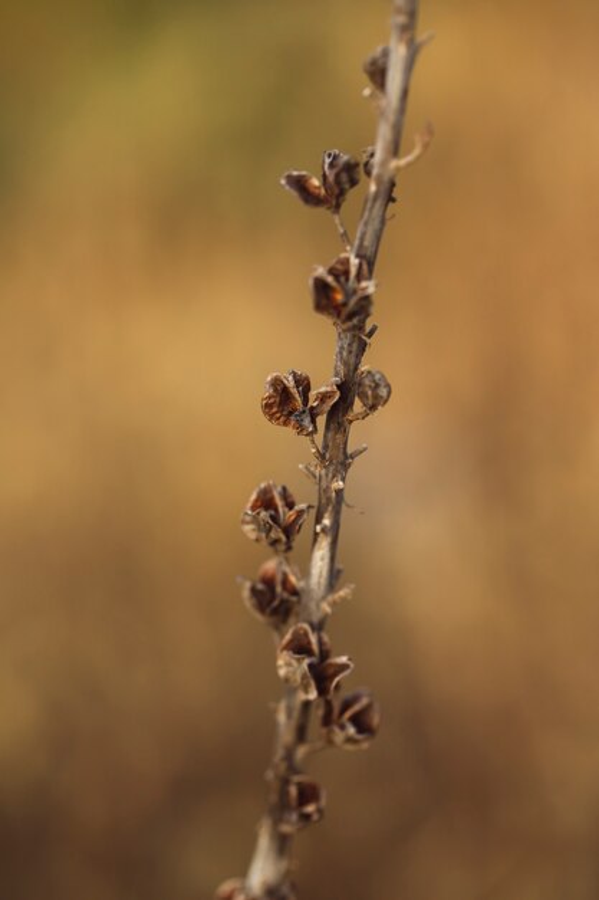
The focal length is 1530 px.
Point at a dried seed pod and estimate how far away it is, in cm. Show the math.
Pixel: (296, 401)
Endpoints: (262, 400), (335, 401)
Apparent span = √((335 − 262)² + (401 − 400)²) = 73 px
Physical span ≈ 1.0 cm
Distance from the camera = focal length × physical span ÷ apparent span = 1530 × 1.0 ÷ 73 = 21.0 cm
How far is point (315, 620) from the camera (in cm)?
21.4
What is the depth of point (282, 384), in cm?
20.8
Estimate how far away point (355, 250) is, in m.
0.193
